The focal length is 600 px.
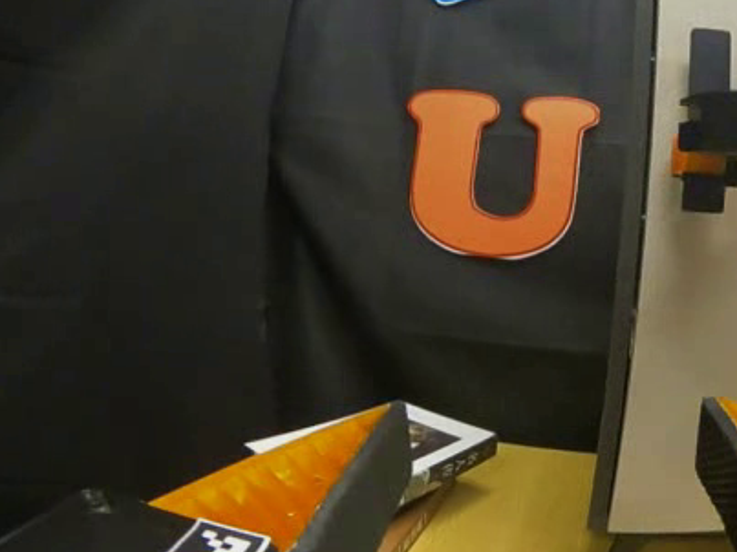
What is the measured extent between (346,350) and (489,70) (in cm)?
59.0

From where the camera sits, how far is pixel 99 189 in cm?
80.2

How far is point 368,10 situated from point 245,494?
0.984 m

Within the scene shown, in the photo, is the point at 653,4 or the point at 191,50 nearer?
the point at 653,4

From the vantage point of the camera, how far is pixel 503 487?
74.9 cm

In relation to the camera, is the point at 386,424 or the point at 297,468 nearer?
the point at 297,468

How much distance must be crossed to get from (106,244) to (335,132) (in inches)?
16.88

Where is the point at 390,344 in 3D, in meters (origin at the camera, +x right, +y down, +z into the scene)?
(0.031, 0.128, 0.966)

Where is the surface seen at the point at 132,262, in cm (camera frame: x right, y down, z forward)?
(-36.6, -0.4, 85.5)

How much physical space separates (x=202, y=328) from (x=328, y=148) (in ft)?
1.295

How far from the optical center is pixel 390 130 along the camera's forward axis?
0.929 meters

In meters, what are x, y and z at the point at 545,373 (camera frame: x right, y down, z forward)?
(0.259, 0.176, 0.859)

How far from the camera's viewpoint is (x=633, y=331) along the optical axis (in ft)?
1.344

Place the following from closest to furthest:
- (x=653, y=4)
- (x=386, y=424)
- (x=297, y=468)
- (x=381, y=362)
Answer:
1. (x=297, y=468)
2. (x=386, y=424)
3. (x=653, y=4)
4. (x=381, y=362)

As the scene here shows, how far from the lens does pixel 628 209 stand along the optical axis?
401 millimetres

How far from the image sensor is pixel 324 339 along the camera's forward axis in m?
1.035

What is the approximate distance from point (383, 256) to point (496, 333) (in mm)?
226

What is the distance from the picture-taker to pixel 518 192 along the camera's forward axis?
0.851m

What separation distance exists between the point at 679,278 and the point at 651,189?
80 mm

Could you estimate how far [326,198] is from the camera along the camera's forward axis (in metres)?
0.964

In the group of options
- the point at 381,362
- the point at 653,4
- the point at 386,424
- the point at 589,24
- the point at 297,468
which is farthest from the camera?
the point at 381,362

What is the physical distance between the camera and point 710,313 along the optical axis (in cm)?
37.9

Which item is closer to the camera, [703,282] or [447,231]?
[703,282]
